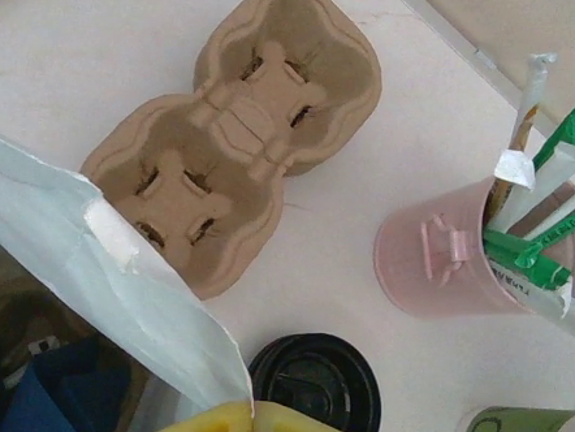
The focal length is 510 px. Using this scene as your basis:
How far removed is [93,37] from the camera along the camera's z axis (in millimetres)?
357

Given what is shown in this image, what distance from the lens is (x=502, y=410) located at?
0.385 m

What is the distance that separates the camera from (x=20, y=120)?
32.6cm

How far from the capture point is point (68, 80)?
13.53 inches

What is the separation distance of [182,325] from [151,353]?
0.036ft

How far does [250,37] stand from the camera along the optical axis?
1.059ft

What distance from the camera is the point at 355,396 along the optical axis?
345 mm

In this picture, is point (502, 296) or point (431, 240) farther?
point (431, 240)

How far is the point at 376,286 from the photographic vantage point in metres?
0.402

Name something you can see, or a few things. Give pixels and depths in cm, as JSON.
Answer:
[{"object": "table", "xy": [65, 50], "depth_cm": 34.7}, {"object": "pink cup", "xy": [455, 258], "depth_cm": 31.4}, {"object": "bag", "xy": [26, 206], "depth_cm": 10.1}]

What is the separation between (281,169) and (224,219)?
48mm

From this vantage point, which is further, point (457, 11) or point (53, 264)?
point (457, 11)

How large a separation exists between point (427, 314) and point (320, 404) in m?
0.113

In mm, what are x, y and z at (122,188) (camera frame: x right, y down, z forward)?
(-98, -17, 297)

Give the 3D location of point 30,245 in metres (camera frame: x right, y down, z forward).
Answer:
(-0.055, 0.006, 0.106)

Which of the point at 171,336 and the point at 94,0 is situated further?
the point at 94,0

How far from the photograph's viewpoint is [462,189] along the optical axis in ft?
1.138

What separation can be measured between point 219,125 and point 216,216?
0.061 meters
